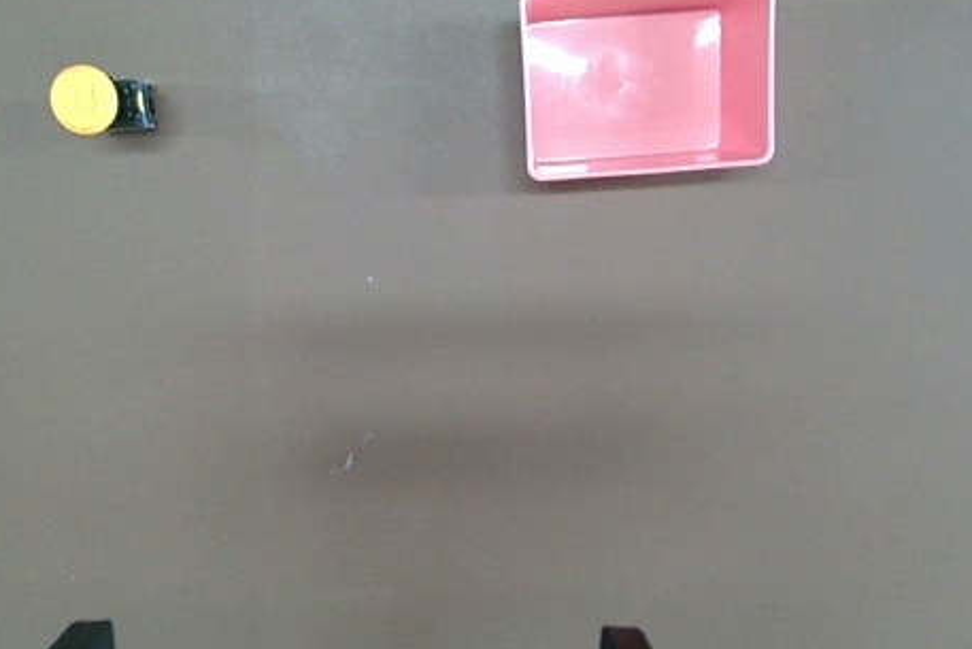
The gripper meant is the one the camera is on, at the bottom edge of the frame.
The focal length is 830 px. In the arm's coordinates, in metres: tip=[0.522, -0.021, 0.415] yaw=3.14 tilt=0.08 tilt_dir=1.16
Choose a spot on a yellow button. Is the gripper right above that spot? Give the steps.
Yellow button: at (81, 90)
Where the gripper would land: (417, 318)
Offset right in the picture ≈ -0.188 m
Offset up in the picture ≈ 0.149 m
Picture right, in the arm's axes = (cos(yaw), sin(yaw)) = (cos(3.14), sin(3.14)) = (-1.000, 0.002)
Picture up, in the arm's axes = (-sin(yaw), cos(yaw)) = (-0.002, -1.000)
Move = offset right * picture right + offset up * picture up = -0.188 * (-1.000, 0.002) + 0.149 * (-0.002, -1.000) = (0.188, -0.149) m
Goal = tip + move = (0.522, -0.021) + (0.188, -0.149) = (0.710, -0.170) m
Length of the move = sqrt(0.188^2 + (-0.149)^2) = 0.240 m
Lined up (within 0.02 m)? 0.240 >= 0.02, so no
